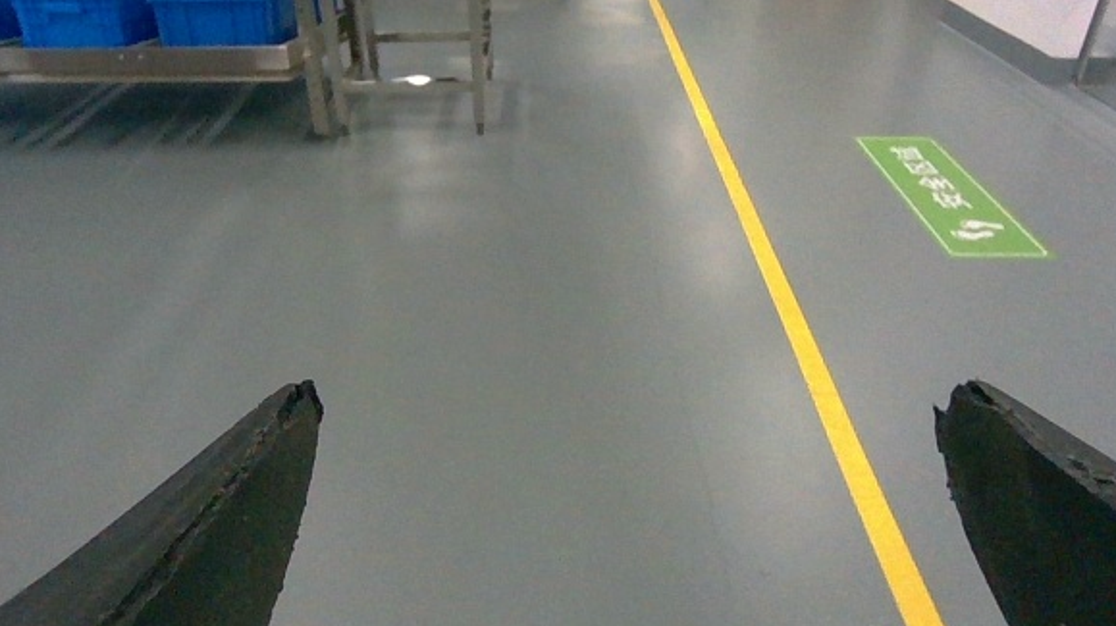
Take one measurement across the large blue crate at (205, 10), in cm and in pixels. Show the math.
True span ≈ 40.5 cm
Opposite edges: (153, 10), (293, 10)
Span in pixels = 293 - 153 = 140 px
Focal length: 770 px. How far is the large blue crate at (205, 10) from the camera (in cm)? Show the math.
Distance from the camera = focal length * true span / span in pixels = 770 * 40.5 / 140 = 222.8 cm
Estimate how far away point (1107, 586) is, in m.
0.075
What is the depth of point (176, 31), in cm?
231.9
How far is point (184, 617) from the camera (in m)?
0.070
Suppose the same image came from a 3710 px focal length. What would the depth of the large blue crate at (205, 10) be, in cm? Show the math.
Distance from the camera = focal length * true span / span in pixels = 3710 * 40.5 / 140 = 1073.2 cm
